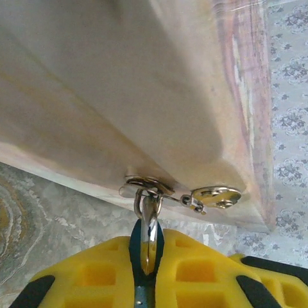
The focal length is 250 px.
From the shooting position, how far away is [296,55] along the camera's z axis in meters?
0.587

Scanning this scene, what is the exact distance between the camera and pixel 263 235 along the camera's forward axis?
23.95 inches

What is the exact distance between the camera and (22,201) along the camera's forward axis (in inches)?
4.66

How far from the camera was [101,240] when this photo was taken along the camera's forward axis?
0.564 ft

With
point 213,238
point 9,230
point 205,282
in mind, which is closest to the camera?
point 205,282

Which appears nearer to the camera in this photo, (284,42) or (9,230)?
(9,230)

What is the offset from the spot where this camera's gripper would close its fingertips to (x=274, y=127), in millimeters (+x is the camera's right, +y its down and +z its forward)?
(287, -98, 513)

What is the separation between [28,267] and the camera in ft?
0.403

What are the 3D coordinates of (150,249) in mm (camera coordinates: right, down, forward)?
(-1, 28, 74)

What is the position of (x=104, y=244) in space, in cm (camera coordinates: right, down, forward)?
(-1.6, 2.9, 8.0)

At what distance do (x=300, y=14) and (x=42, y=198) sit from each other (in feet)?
2.266

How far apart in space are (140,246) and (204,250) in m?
0.020

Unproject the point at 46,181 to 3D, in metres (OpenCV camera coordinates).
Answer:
(-0.057, 0.014, 0.130)

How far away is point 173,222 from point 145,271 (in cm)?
20.4

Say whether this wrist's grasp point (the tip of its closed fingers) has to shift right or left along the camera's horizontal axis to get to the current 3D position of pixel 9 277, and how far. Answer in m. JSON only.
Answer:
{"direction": "left", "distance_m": 0.064}

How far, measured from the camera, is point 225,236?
0.490 m

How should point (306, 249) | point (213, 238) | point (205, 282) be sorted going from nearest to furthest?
point (205, 282) → point (213, 238) → point (306, 249)

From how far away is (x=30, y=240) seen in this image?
0.123 metres

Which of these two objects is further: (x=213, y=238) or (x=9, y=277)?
(x=213, y=238)

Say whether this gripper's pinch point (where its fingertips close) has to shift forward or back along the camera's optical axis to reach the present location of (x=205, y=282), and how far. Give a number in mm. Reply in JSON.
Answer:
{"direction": "back", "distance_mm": 31}

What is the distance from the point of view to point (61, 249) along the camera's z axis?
141mm

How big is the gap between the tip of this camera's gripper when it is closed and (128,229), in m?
0.111

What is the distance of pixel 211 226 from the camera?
0.401m

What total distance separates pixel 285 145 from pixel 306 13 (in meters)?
0.301

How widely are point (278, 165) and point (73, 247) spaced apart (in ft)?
1.848

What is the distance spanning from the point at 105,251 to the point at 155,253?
1.5 centimetres

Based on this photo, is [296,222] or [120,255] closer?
[120,255]
